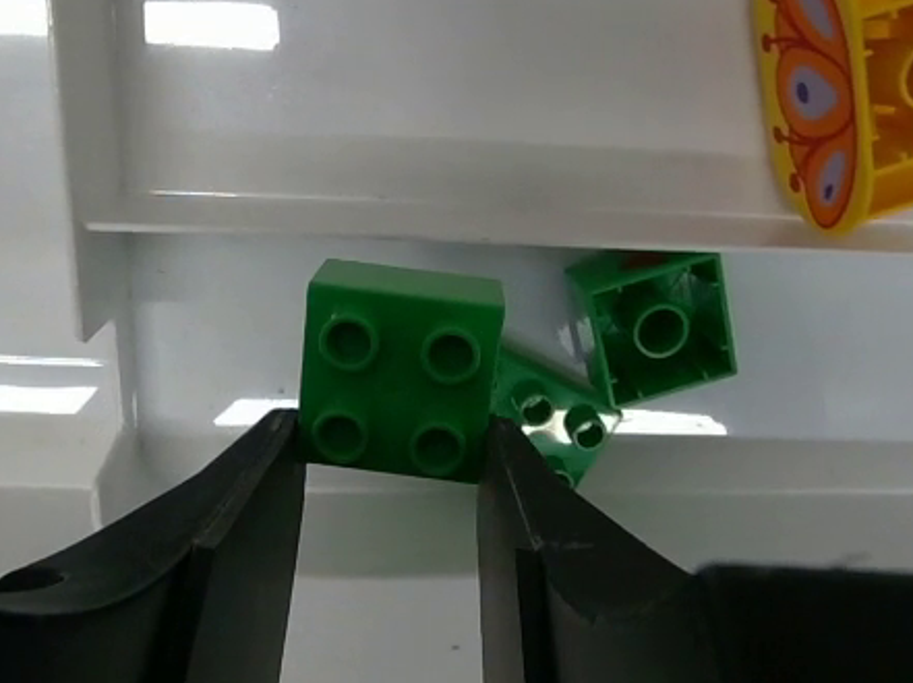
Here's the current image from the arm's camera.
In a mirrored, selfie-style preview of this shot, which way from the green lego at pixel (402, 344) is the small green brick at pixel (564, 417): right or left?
Left.
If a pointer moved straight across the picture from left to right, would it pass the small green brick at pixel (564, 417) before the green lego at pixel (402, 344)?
No.
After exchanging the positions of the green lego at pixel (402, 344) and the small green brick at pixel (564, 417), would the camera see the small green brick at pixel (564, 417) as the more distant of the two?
No.
